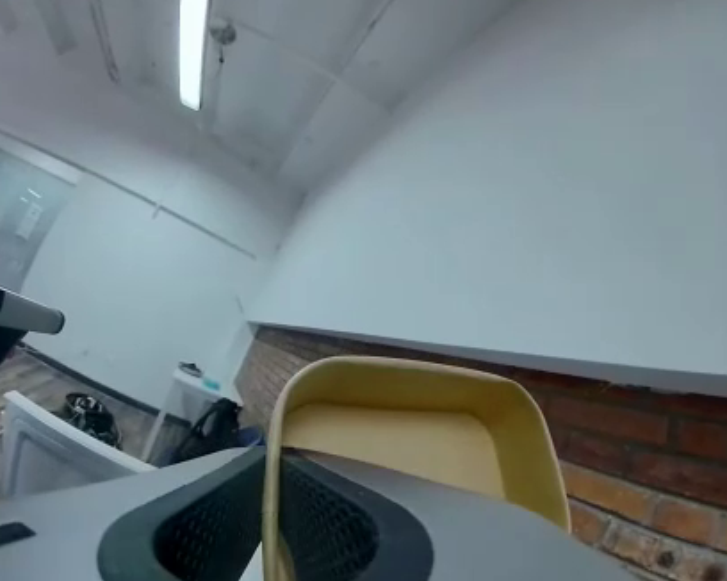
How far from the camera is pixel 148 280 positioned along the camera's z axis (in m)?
2.137

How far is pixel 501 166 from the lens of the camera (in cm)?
73.1

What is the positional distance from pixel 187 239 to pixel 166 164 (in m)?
0.924

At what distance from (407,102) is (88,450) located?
7.218 feet

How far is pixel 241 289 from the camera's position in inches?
105.14

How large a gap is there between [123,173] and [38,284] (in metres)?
1.532

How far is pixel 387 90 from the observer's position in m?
1.740

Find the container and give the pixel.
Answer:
[410, 433]

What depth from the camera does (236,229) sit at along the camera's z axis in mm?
2690

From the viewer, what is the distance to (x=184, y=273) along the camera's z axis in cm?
234.8

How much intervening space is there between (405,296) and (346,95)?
1.874 metres

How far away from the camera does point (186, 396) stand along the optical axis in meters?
2.209

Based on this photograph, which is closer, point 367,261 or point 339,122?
point 367,261

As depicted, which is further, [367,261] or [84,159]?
[84,159]

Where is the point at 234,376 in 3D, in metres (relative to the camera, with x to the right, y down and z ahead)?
(-1.301, 0.901, 2.457)

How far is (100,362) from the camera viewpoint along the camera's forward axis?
177.4 centimetres

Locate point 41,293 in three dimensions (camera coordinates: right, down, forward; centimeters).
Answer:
(-316.4, -5.1, 147.8)

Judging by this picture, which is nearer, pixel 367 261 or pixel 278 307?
pixel 367 261
